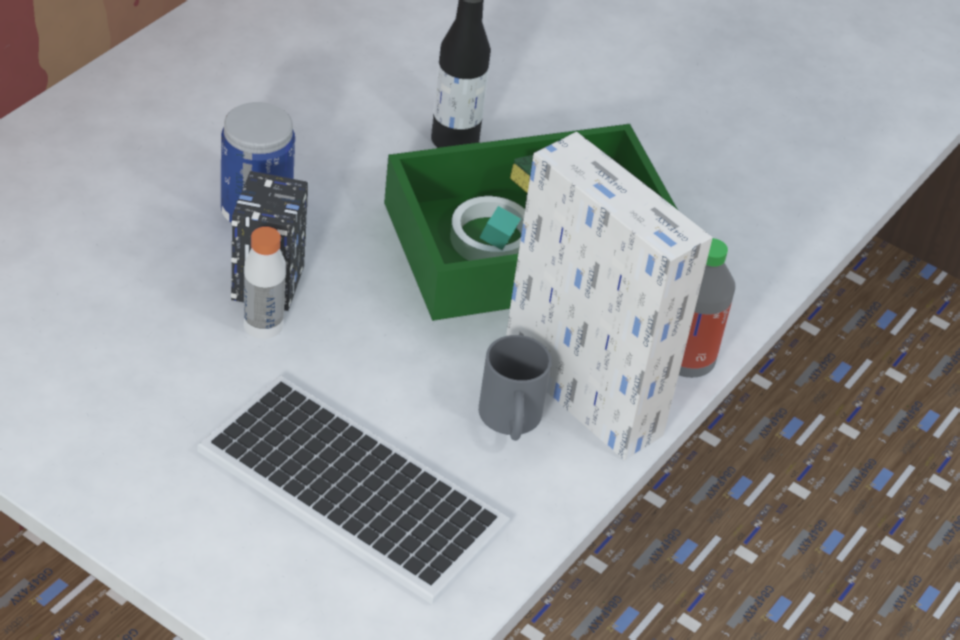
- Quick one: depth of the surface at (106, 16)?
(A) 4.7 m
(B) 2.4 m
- (B) 2.4 m
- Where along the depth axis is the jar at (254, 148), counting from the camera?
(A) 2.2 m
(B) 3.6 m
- (A) 2.2 m
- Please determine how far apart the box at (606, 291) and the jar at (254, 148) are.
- 0.5 m
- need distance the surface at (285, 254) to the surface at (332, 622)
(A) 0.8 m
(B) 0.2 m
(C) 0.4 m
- (C) 0.4 m
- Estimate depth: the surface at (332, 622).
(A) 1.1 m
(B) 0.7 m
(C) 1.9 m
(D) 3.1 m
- (C) 1.9 m
